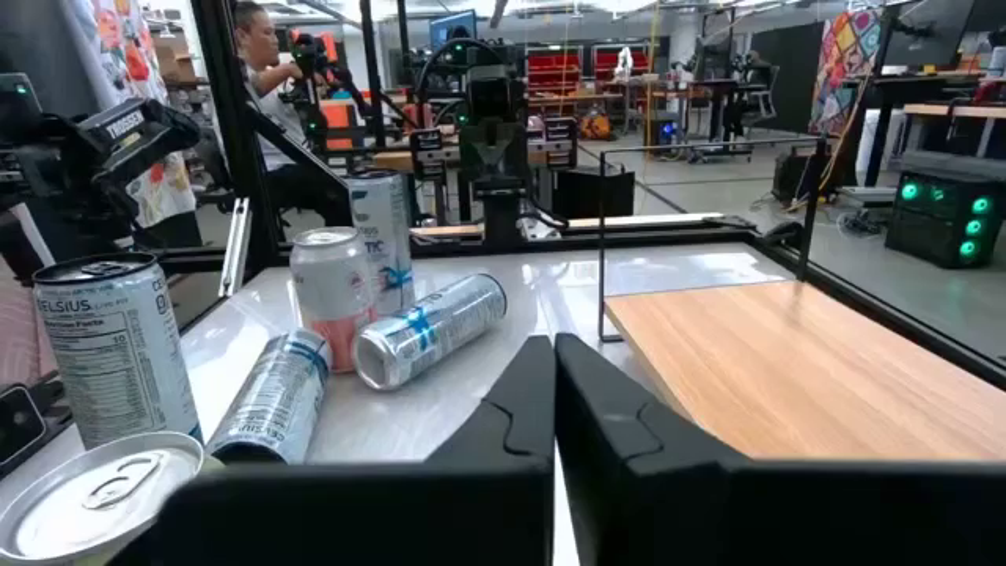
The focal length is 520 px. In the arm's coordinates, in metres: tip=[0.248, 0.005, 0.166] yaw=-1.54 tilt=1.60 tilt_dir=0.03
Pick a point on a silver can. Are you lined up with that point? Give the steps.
Silver can: pixel (268, 426)
Spot straight below the gripper: below the image
Offset right in the image: about -0.161 m
Offset up in the image: about 0.169 m
Image right, in the arm's axes = (cos(yaw), sin(yaw)) = (cos(-1.54), sin(-1.54)) = (0.031, -1.000)
Image up, in the arm's axes = (-sin(yaw), cos(yaw)) = (1.000, 0.031)
Move = offset right * image right + offset up * image up = -0.161 * (0.031, -1.000) + 0.169 * (1.000, 0.031) = (0.164, 0.166) m
New position = tip + move = (0.248, 0.005) + (0.164, 0.166) = (0.412, 0.171) m
Length of the move = sqrt(0.164^2 + 0.166^2) = 0.233 m
Lined up (within 0.02 m)? 0.233 >= 0.02, so no
